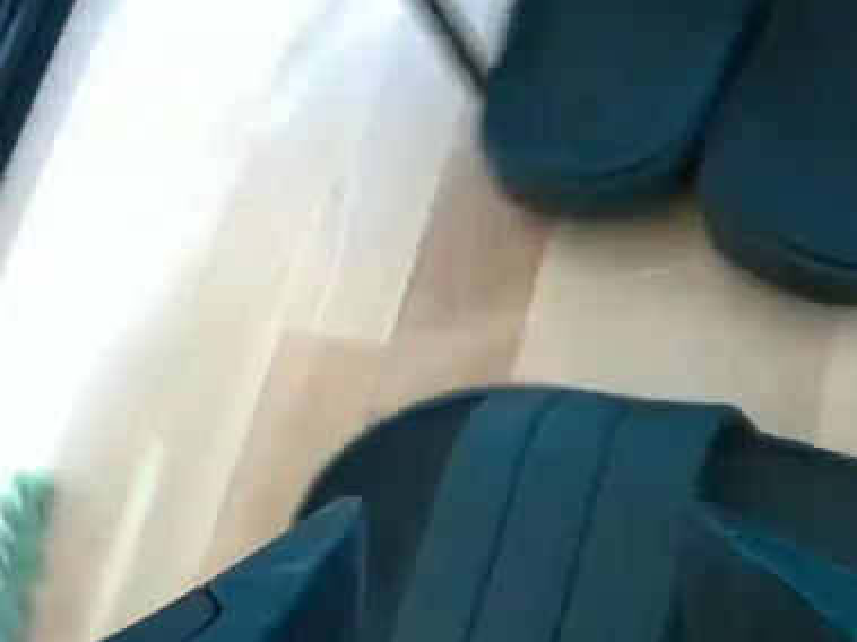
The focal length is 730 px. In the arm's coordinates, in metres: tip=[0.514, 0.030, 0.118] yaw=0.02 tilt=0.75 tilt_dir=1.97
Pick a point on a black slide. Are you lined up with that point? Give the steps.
Black slide: pixel (620, 613)
Where the gripper would land, going straight down: (602, 583)
Offset right in the picture ≈ 0.004 m
Offset up in the picture ≈ -0.006 m
Picture right, in the arm's axes = (cos(yaw), sin(yaw)) = (cos(0.02), sin(0.02)) = (1.000, 0.020)
Picture up, in the arm's axes = (-sin(yaw), cos(yaw)) = (-0.020, 1.000)
Move = offset right * picture right + offset up * picture up = 0.004 * (1.000, 0.020) + (-0.006) * (-0.020, 1.000) = (0.004, -0.006) m
New position = tip + move = (0.514, 0.030) + (0.004, -0.006) = (0.518, 0.024) m
Length of the move = sqrt(0.004^2 + (-0.006)^2) = 0.007 m
Lined up (within 0.02 m)? 0.007 < 0.02, so yes
